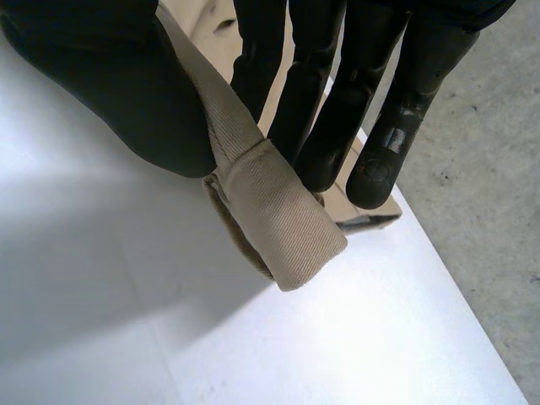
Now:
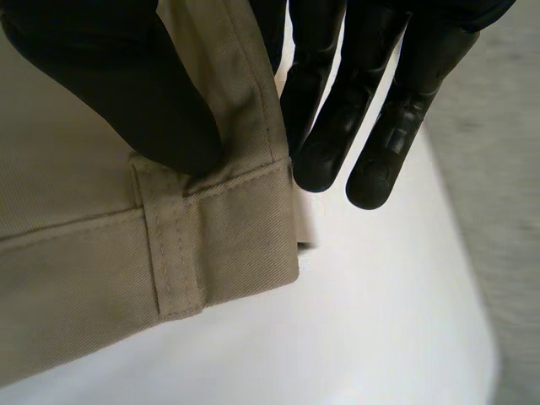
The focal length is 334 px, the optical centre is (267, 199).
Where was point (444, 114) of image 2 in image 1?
[416, 170]
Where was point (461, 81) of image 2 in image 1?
[425, 136]
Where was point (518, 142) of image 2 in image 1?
[499, 189]
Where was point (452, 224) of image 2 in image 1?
[454, 287]
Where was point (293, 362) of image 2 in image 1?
out of view
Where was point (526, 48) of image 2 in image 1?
[480, 98]
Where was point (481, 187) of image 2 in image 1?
[474, 241]
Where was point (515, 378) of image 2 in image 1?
out of view
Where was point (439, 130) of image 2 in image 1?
[415, 187]
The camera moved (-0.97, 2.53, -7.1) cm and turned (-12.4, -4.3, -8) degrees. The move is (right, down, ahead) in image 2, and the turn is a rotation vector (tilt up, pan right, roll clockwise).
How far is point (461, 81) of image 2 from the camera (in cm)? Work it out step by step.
In image 1: (425, 136)
Lens distortion: small
Corrected for the turn = (425, 136) rotated by (12.4, 4.3, 8) degrees = (481, 80)
Parallax in x = 481 - 461 = 20 px
Pixels from centre = 481 - 267 = 214 px
Depth = (focal length * move right - pixels from centre * move ahead) / parallax = (334 * (-0.97) - 214 * (-7.1)) / 20 = (-323.98 - (-1519.4)) / 20 = 1195.42 / 20 = 59.8 cm
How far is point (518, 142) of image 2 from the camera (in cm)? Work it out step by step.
In image 1: (499, 189)
Lens distortion: small
Corrected for the turn = (499, 189) rotated by (12.4, 4.3, 8) degrees = (548, 150)
Parallax in x = 548 - 518 = 30 px
Pixels from centre = 548 - 267 = 281 px
Depth = (focal length * move right - pixels from centre * move ahead) / parallax = (334 * (-0.97) - 281 * (-7.1)) / 30 = (-323.98 - (-1995.1)) / 30 = 1671.12 / 30 = 55.7 cm
